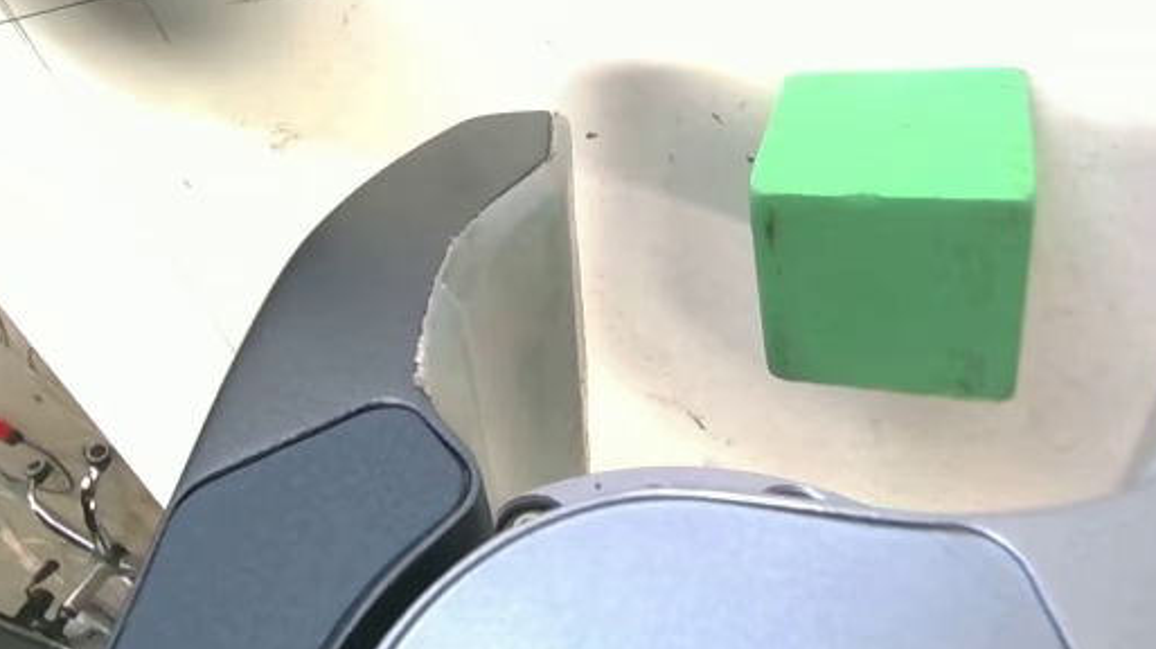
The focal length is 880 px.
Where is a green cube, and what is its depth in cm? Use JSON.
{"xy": [893, 237], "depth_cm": 12.8}
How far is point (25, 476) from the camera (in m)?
2.376
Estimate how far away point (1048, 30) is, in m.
0.142
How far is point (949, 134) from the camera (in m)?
0.135
